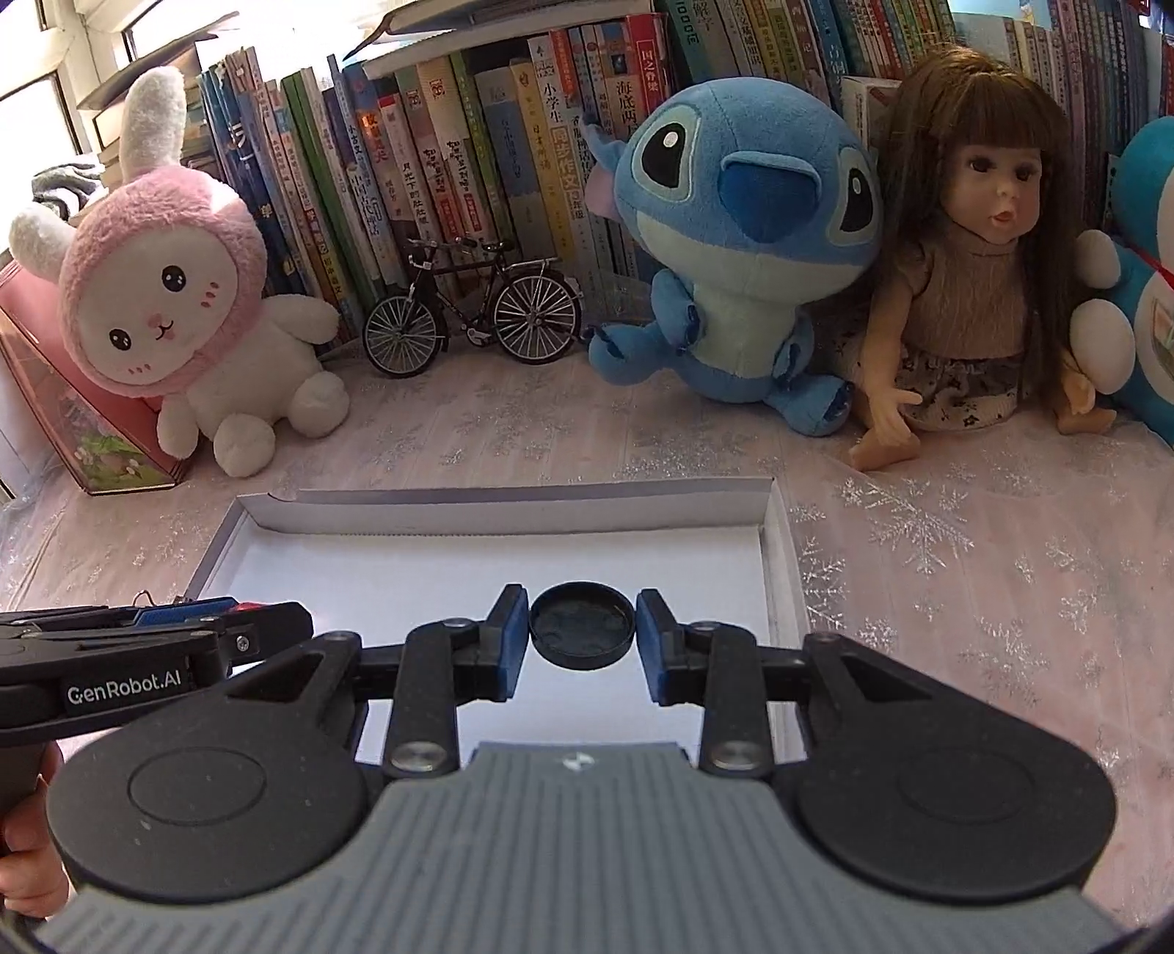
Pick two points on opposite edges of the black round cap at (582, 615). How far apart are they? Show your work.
Actual size ≈ 2.4 cm
Opposite edges: (582, 581), (582, 671)
Apparent size = 671 - 581 = 90 px
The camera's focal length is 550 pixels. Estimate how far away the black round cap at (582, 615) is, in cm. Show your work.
Distance = focal length * actual size / apparent size = 550 * 2.4 / 90 = 14.7 cm
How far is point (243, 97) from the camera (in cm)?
27.9
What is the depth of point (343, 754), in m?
0.054
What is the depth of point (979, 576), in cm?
20.6
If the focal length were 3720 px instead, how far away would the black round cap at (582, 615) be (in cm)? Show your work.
Distance = focal length * actual size / apparent size = 3720 * 2.4 / 90 = 99.2 cm
